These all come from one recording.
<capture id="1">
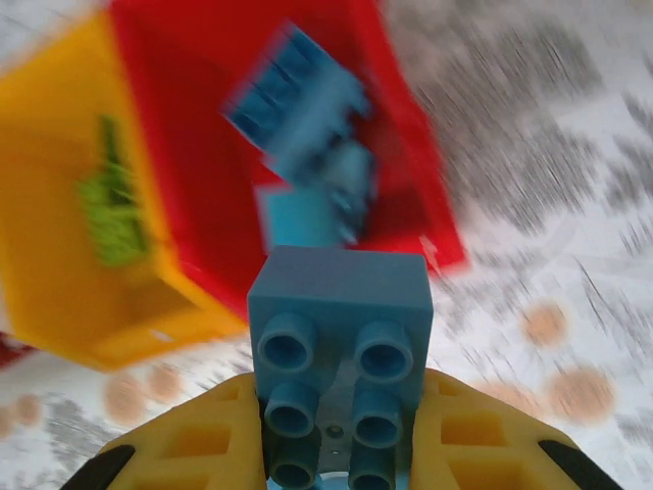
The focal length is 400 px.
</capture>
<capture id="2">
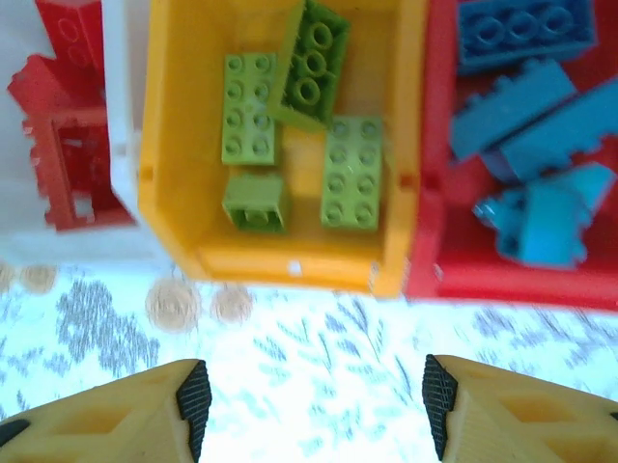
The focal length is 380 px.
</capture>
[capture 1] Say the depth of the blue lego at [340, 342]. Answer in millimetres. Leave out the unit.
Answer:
69
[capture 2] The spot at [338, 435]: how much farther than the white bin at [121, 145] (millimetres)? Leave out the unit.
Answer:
65
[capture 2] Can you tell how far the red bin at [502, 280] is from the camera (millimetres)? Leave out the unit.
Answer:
177
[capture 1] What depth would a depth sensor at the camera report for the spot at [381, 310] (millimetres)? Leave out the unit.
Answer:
65
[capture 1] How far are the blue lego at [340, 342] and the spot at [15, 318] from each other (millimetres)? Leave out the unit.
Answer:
232
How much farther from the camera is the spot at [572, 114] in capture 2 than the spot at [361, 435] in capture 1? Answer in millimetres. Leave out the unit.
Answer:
104
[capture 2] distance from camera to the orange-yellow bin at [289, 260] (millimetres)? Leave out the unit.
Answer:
194
